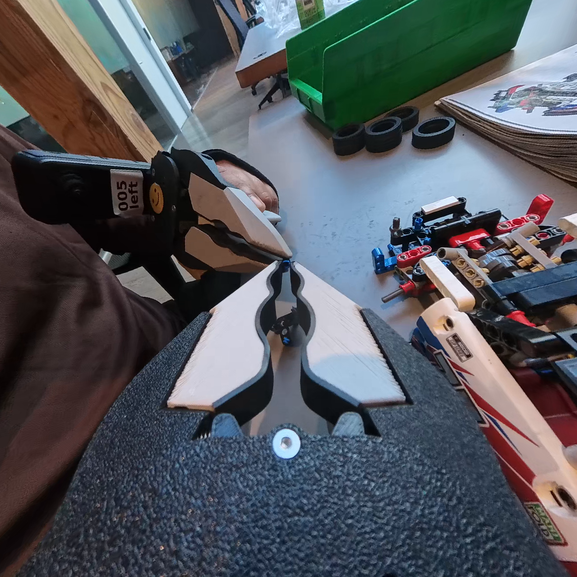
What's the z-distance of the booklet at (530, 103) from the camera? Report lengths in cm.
Looks like 23.6 cm.

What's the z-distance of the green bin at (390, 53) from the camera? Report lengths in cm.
Looks like 30.6 cm.

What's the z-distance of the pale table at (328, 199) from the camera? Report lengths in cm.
Looks like 28.6 cm.

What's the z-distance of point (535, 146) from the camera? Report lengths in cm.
Looks like 20.5 cm.

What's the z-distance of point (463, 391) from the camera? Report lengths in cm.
Looks like 10.6 cm.

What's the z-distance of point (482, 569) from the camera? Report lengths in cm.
Looks like 3.7 cm.

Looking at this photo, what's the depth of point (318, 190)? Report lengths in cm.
Estimated at 30.5 cm.

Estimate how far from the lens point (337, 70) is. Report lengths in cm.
I'd estimate 30.6 cm.

